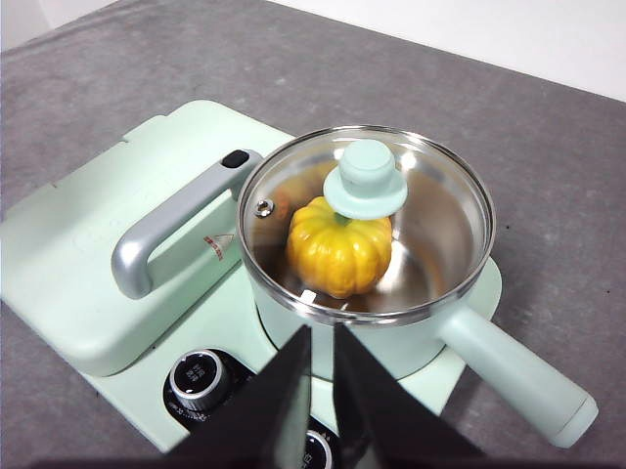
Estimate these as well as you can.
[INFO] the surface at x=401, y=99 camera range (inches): 23.6
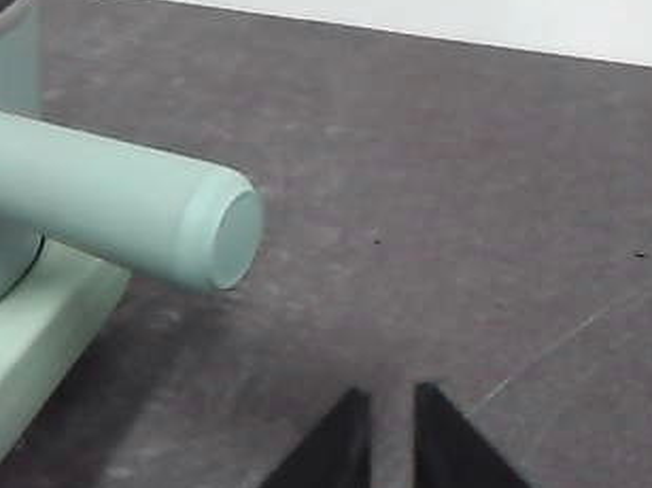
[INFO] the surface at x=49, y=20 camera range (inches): 27.0
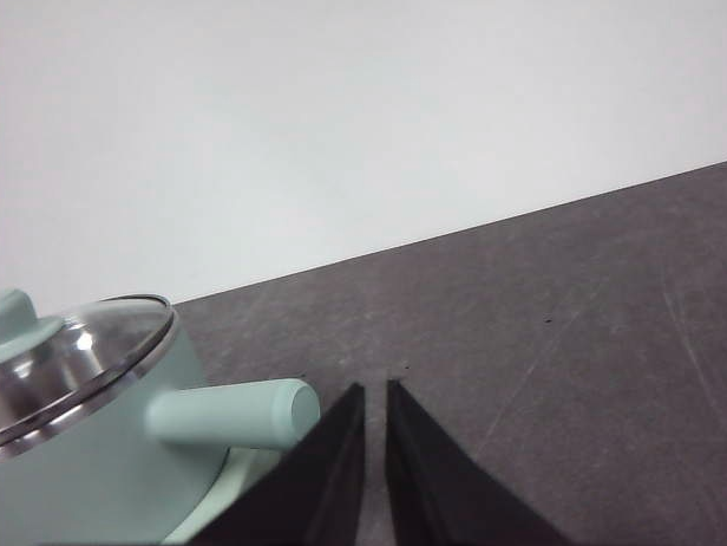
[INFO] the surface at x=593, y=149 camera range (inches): 26.8
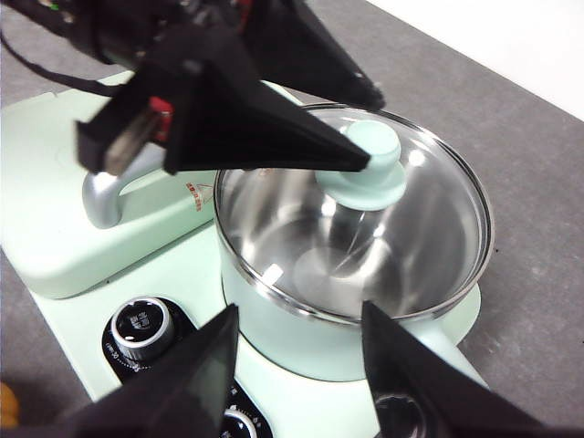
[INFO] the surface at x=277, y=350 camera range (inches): 9.6
